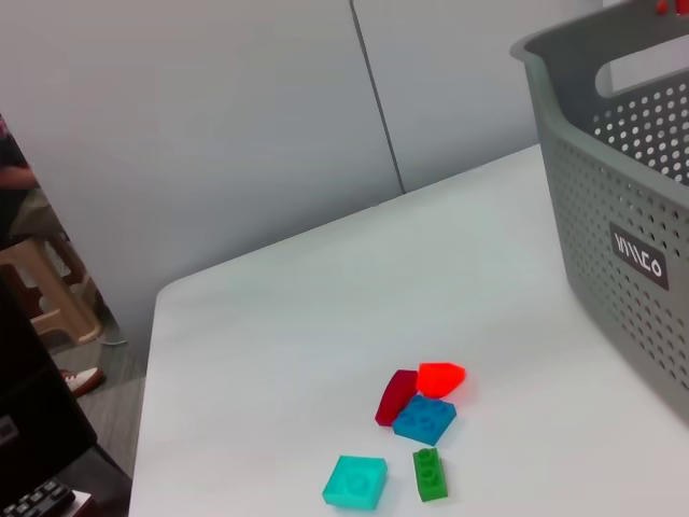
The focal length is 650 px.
point 422,458 camera distance (cm) ... 40
point 41,294 camera distance (cm) ... 214
point 192,134 camera distance (cm) ... 74
point 367,215 camera distance (cm) ... 77
point 342,369 camera distance (cm) ... 52
point 498,449 camera distance (cm) ... 40
point 86,109 distance from viewpoint (cm) ... 70
